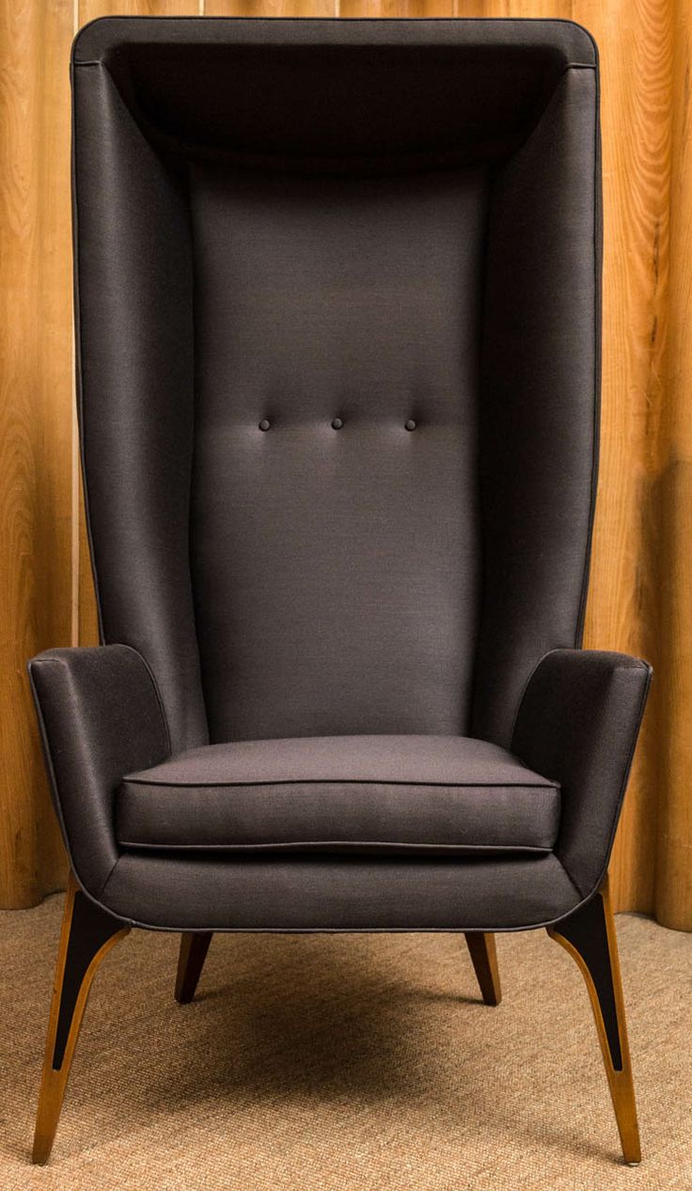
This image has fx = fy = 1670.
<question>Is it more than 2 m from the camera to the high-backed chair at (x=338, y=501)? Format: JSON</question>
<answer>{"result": true}</answer>
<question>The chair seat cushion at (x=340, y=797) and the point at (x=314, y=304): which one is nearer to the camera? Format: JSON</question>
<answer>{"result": "chair seat cushion at (x=340, y=797)"}</answer>
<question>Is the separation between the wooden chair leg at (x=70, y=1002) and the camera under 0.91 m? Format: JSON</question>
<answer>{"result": false}</answer>
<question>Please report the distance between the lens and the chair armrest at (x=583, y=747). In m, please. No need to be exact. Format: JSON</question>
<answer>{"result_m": 1.90}</answer>
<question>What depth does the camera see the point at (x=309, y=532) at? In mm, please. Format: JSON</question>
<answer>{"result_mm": 2419}</answer>
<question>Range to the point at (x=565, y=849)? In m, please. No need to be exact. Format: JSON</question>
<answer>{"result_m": 1.88}</answer>
